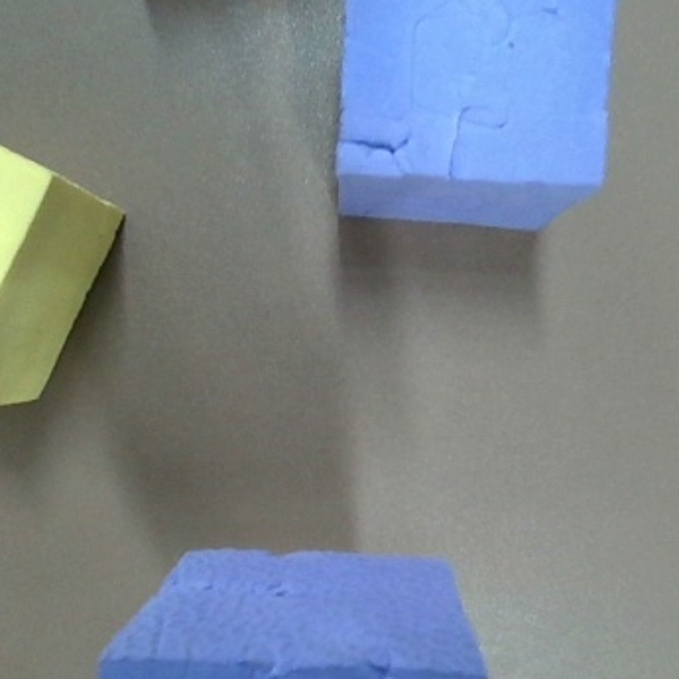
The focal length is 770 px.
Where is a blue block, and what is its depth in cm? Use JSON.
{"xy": [479, 50], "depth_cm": 17.3}
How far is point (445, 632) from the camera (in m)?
0.126
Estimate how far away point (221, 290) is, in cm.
23.5
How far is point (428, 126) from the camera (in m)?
0.175
